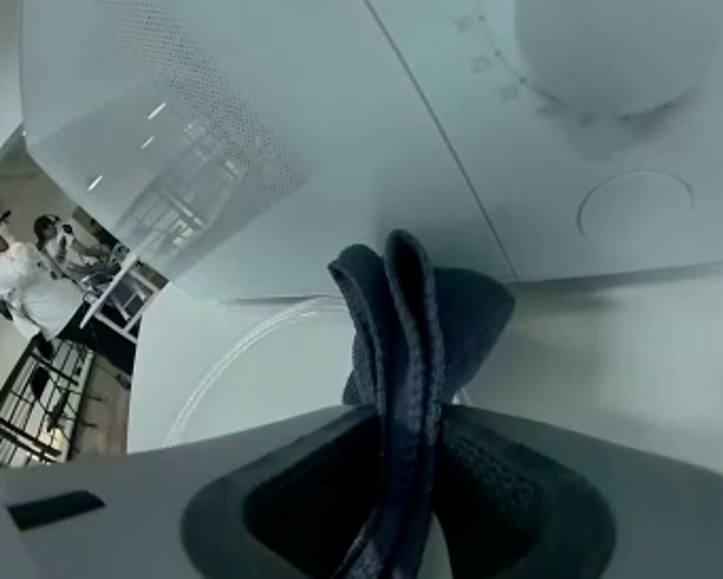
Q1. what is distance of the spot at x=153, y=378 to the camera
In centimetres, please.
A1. Approximately 38.8 cm.

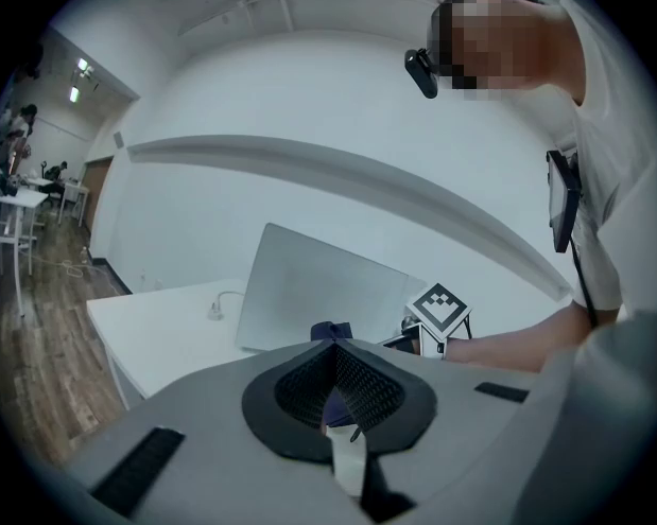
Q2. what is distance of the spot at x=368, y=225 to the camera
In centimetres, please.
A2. Approximately 82.8 cm.

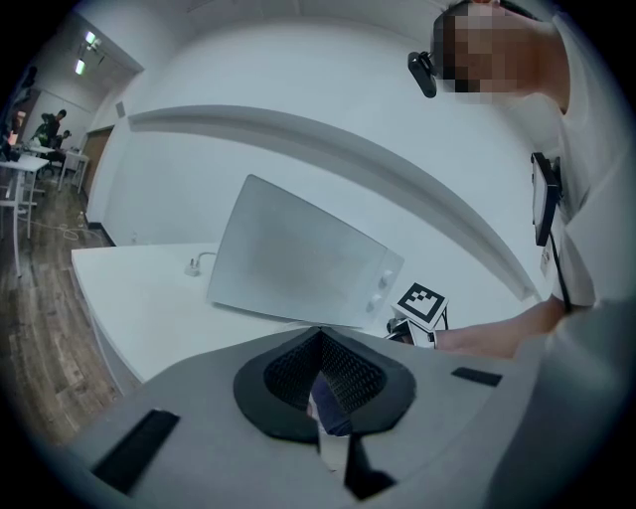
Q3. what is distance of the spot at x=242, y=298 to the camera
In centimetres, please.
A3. Approximately 27.2 cm.

